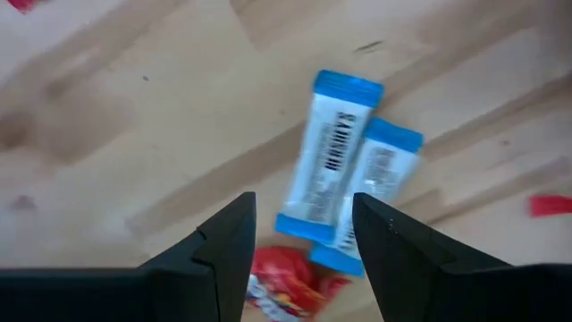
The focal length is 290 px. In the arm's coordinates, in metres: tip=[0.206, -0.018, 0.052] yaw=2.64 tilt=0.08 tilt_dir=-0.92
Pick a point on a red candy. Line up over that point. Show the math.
Red candy: at (290, 294)
Where the gripper would land: (311, 164)
Gap right in the image ≈ -0.009 m
Gap up in the image ≈ -0.070 m
Image right, in the arm's axes = (cos(yaw), sin(yaw)) = (cos(2.64), sin(2.64)) = (-0.877, 0.481)
Image up, in the arm's axes = (-sin(yaw), cos(yaw)) = (-0.481, -0.877)
Move = gap right × image right + gap up × image up = -0.009 × (-0.877, 0.481) + (-0.070) × (-0.481, -0.877) = (0.042, 0.057) m
New position = tip + move = (0.206, -0.018) + (0.042, 0.057) = (0.248, 0.039) m
Distance to move = √(0.042² + 0.057²) = 0.071 m
Lined up already (within 0.02 m)? 0.071 ≥ 0.02, so no
